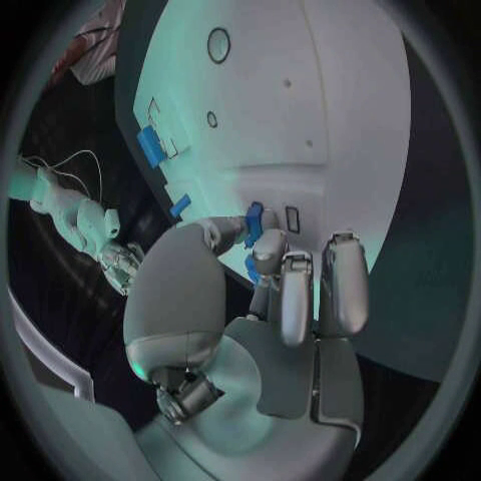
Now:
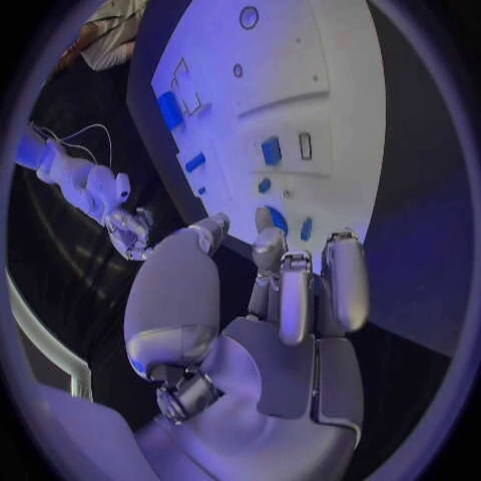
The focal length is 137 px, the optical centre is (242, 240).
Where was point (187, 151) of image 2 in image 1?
[174, 187]
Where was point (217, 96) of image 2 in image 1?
[195, 144]
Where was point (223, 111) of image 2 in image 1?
[203, 161]
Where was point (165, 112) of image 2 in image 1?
[147, 151]
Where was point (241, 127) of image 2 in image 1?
[222, 182]
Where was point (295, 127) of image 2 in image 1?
[281, 198]
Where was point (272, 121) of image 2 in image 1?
[255, 185]
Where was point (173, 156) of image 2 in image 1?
[163, 184]
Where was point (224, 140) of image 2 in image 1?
[207, 189]
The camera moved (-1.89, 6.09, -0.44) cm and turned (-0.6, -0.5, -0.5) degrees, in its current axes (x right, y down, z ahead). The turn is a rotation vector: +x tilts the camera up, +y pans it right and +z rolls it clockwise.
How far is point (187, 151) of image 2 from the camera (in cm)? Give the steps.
Same point in image 1: (174, 187)
Lens distortion: too large to triangulate
Depth by eye ~ 25.4 cm
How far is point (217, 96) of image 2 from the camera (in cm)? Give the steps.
Same point in image 1: (195, 144)
Lens distortion: too large to triangulate
Depth by eye ~ 13.8 cm
